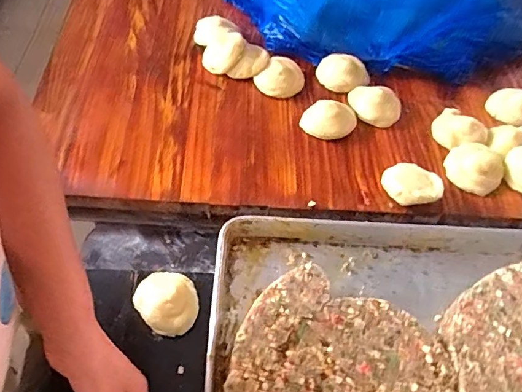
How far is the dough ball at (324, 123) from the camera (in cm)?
69.0
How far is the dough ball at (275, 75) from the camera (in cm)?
74.8
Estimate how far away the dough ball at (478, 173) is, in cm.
65.5
